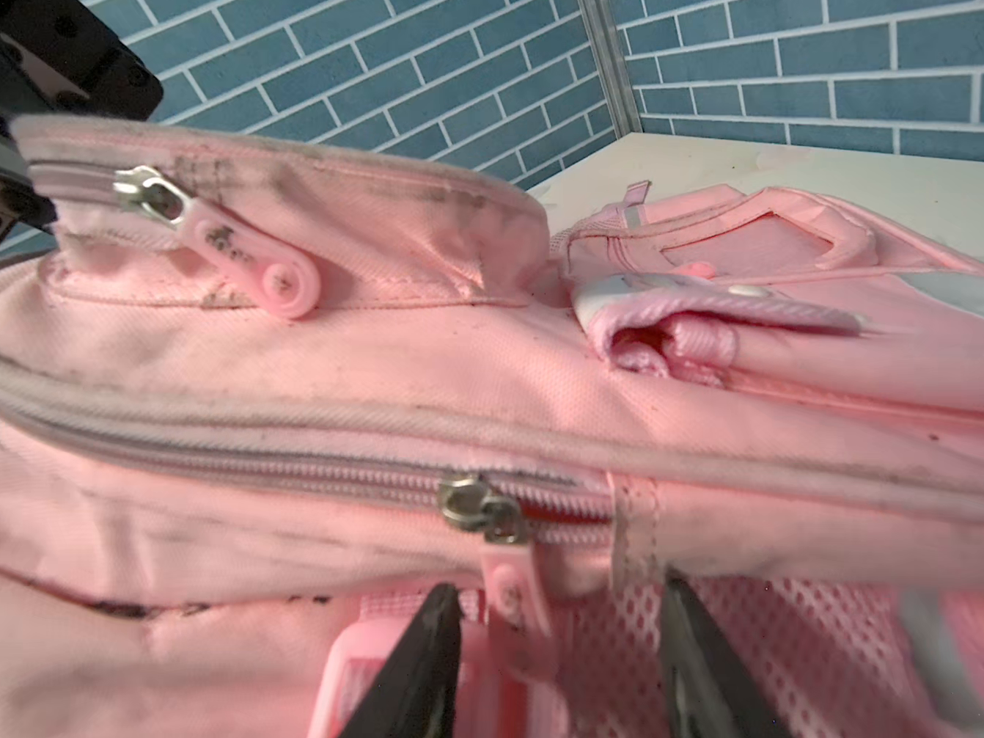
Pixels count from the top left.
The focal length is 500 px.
<question>If the gripper was sweeping rightward in the camera view to line up with the metal zip slider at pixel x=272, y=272 and stopped now, which describes its error, overshot or stopped short?
A: overshot B: stopped short</question>
<answer>A</answer>
<question>If this photo were mirrored left to right, would the part of the bag at pixel x=301, y=379 end up on the left half?
A: yes B: no</question>
<answer>B</answer>
